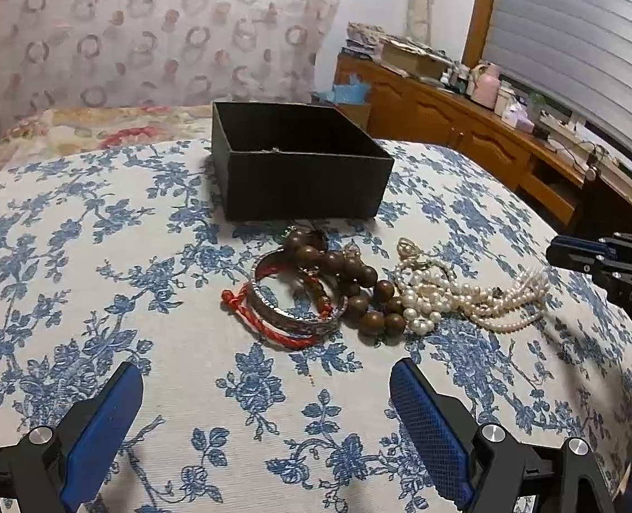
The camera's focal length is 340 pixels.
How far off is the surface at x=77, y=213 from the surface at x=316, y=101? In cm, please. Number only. 201.4
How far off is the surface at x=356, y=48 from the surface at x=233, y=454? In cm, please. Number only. 239.9
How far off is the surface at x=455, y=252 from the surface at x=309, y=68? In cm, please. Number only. 215.1
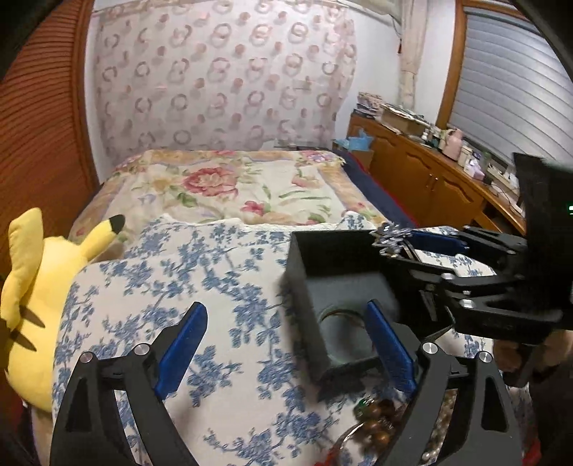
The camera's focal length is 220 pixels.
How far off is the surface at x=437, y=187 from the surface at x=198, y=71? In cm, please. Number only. 196.4
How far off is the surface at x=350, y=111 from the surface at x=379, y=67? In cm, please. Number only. 62.2
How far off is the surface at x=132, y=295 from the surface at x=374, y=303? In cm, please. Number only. 22.6
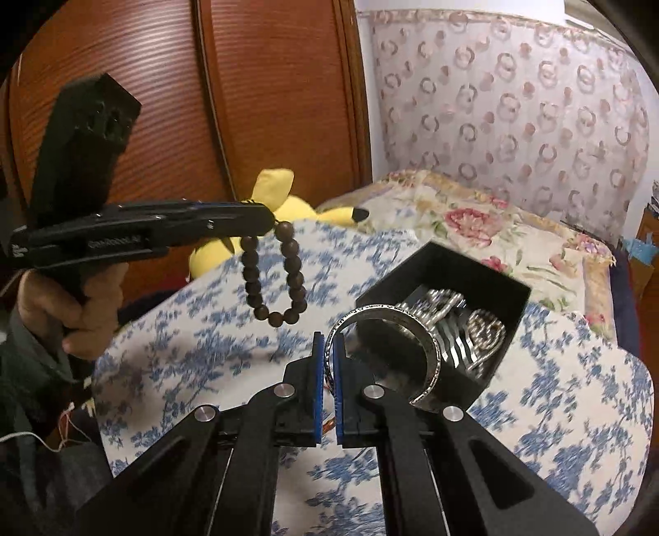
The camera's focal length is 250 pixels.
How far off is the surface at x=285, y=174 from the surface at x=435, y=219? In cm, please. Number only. 64.7
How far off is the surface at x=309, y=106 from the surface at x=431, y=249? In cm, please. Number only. 97.1
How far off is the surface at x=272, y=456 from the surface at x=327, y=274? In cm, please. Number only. 28.5
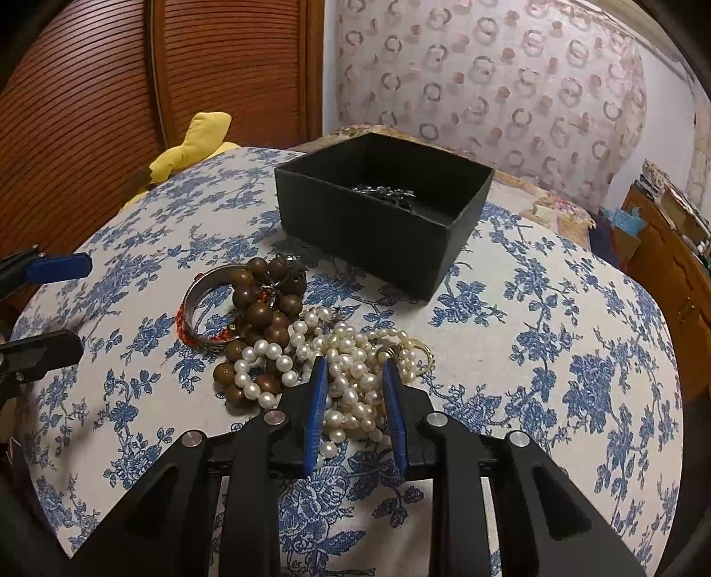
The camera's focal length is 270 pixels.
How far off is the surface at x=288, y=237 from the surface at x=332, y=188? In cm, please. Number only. 7.1
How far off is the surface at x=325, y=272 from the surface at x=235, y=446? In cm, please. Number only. 13.3
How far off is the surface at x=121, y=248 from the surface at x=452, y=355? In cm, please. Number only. 31.6
